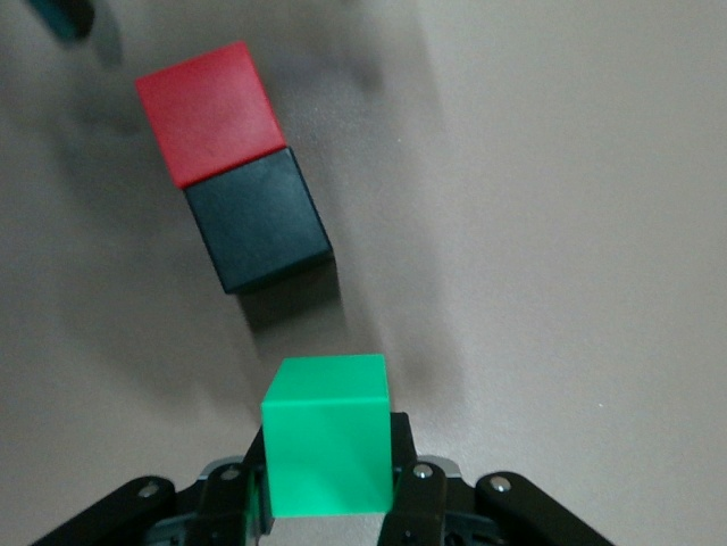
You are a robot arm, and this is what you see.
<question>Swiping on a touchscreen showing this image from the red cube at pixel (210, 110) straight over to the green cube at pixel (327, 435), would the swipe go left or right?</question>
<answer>Right.</answer>
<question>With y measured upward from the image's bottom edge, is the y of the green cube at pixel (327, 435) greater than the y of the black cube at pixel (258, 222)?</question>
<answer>No.</answer>
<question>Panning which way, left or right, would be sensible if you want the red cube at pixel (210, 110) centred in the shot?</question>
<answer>Left.</answer>
